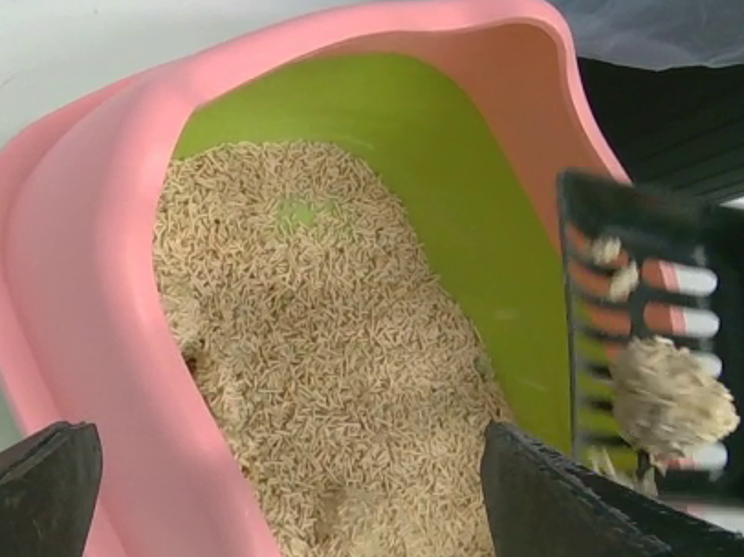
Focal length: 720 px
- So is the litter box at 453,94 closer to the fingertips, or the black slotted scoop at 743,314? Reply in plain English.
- the black slotted scoop
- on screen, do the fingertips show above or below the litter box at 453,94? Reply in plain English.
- The fingertips appear below the litter box at 453,94 in the shot.
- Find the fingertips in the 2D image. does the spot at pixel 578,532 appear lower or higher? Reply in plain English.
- The spot at pixel 578,532 is lower in the 2D image.
